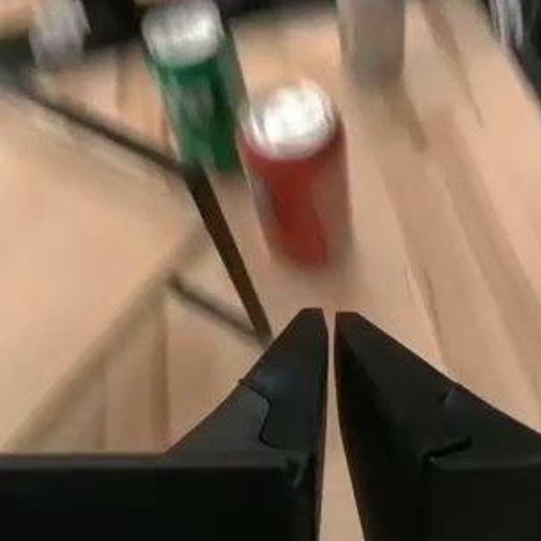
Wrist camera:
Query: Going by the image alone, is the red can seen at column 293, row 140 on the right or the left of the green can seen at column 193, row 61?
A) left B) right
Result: B
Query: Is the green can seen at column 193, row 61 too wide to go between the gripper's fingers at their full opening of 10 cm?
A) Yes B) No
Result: B
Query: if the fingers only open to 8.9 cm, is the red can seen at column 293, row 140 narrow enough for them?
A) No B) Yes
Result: B
